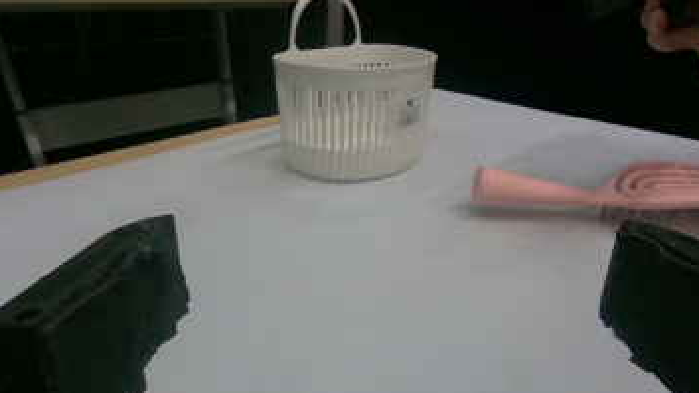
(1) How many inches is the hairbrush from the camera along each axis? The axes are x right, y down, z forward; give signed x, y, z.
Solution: (8.1, -0.8, 12.7)
